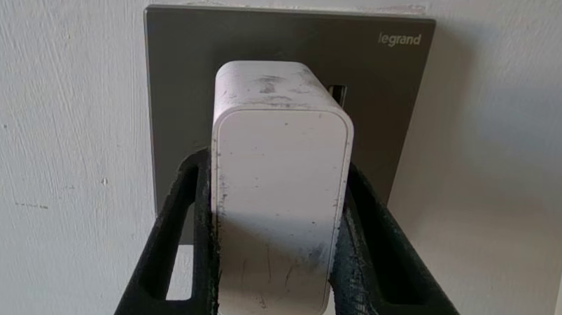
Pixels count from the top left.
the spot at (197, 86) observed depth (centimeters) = 14.8
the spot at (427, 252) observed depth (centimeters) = 20.2
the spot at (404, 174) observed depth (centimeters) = 18.3
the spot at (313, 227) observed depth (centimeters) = 10.4
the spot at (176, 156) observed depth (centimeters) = 15.8
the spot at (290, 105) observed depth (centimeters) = 9.2
